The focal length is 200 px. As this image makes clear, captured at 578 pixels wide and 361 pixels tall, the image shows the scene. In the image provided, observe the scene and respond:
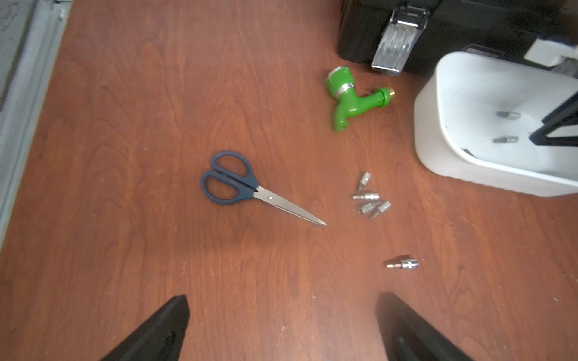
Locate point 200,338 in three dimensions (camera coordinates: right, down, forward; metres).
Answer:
(-0.090, 0.153, 0.216)

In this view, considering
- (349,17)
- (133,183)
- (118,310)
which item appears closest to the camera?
(118,310)

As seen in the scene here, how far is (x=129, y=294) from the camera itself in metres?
0.222

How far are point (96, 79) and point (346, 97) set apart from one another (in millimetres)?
367

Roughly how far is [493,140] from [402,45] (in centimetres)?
20.4

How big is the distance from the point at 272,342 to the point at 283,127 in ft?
0.830

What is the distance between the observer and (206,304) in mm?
226

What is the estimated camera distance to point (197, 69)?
31.6cm

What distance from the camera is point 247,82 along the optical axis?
0.316 meters

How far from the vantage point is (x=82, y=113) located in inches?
11.01

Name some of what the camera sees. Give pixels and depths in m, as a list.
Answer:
- bench (125,94): 0.293 m

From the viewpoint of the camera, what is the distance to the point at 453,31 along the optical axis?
277 mm

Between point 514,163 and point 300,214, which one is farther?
point 514,163

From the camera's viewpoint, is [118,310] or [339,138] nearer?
[118,310]

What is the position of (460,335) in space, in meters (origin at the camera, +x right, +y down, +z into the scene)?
(0.209, 0.167, 0.240)

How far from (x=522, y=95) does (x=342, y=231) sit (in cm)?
38.0

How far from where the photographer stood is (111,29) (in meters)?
0.327

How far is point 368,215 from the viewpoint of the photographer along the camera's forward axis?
27.2 cm
